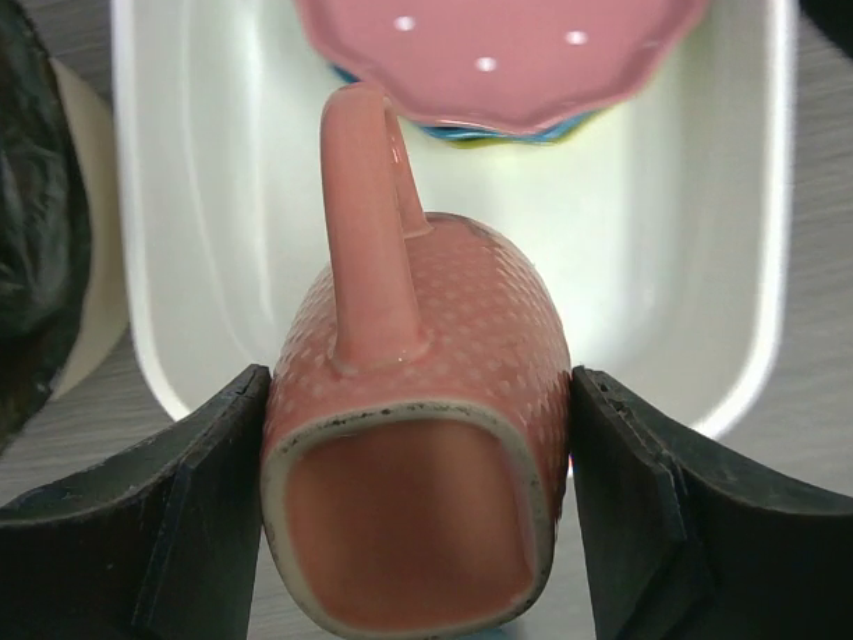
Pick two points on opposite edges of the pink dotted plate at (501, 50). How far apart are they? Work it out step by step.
Actual span ≈ 15.2 cm
Opposite edges: (319, 52), (666, 52)
Apparent span = 666 − 319 = 347 px
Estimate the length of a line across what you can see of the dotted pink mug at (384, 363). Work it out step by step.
Actual span ≈ 6.0 cm
Opposite edges: (283, 351), (568, 387)
Apparent span = √((568 − 283)² + (387 − 351)²) = 287 px
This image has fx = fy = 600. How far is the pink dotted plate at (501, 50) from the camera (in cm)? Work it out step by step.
Depth = focal length × actual span ÷ apparent span = 600 × 15.2 ÷ 347 = 26.3 cm
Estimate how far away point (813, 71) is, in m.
0.319
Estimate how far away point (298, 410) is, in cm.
10.5
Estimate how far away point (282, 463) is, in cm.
10.3
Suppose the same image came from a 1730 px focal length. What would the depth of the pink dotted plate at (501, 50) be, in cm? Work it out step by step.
Depth = focal length × actual span ÷ apparent span = 1730 × 15.2 ÷ 347 = 75.8 cm
